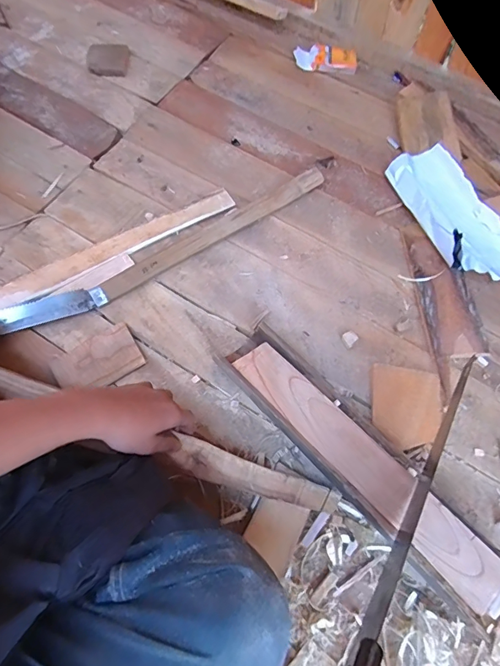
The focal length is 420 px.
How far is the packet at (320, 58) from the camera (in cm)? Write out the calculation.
Endpoints: (293, 56), (357, 60)
Physical span: about 13.1 cm
Span in the image = sqrt((357 - 293)^2 + (60 - 56)^2) = 64 px
Depth = focal length * physical span / span in the image = 420 * 13.1 / 64 = 86.0 cm
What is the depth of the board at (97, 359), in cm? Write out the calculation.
Endpoints: (58, 384), (135, 341)
Physical span: about 12.5 cm
Span in the image = sqrt((135 - 58)^2 + (384 - 341)^2) = 88 px
Depth = focal length * physical span / span in the image = 420 * 12.5 / 88 = 59.7 cm
